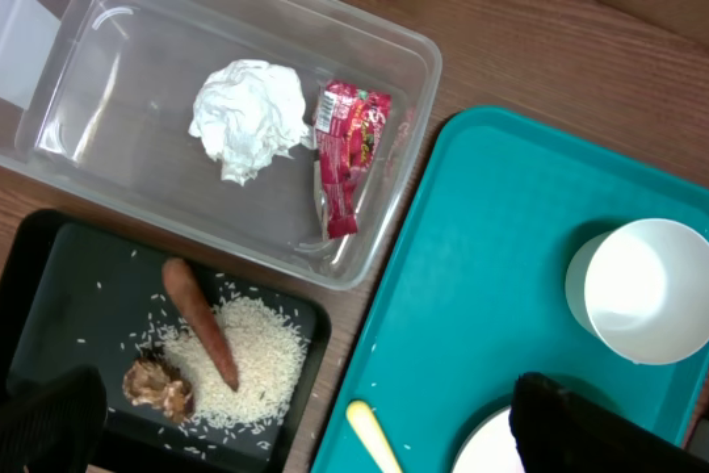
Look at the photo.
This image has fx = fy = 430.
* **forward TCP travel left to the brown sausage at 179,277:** 23.7 cm
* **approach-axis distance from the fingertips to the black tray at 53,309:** 24.3 cm
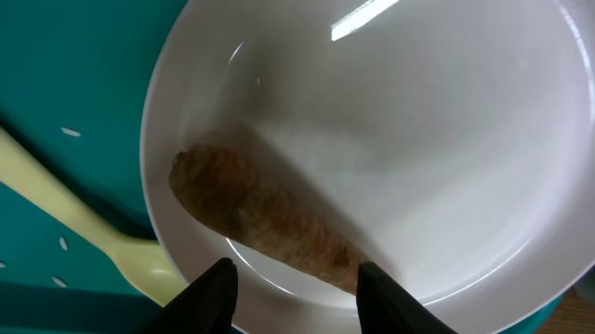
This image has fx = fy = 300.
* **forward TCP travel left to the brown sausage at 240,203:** 1.3 cm
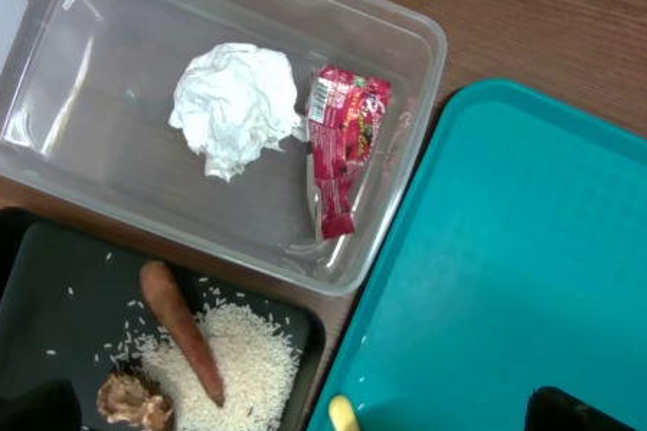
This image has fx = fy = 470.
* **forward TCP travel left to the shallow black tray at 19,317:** 24.3 cm
